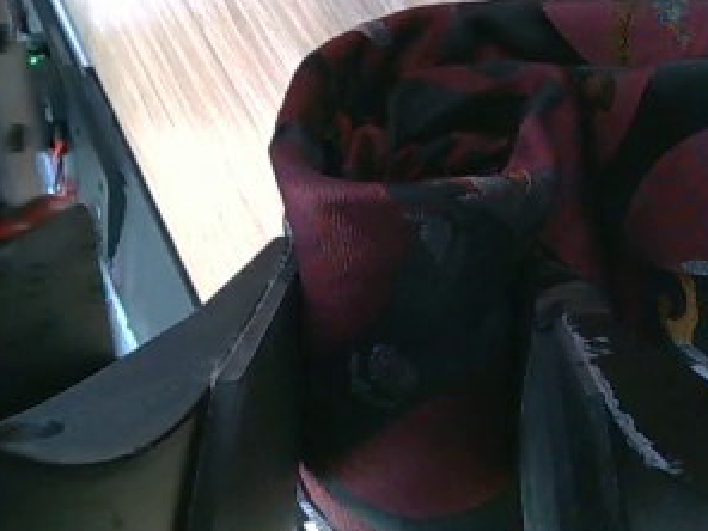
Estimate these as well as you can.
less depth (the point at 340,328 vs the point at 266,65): the point at 340,328
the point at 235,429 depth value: 8.6 centimeters
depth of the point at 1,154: 18.4 centimeters
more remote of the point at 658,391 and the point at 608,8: the point at 608,8
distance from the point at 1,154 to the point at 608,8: 11.8 centimeters
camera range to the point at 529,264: 12.4 centimeters
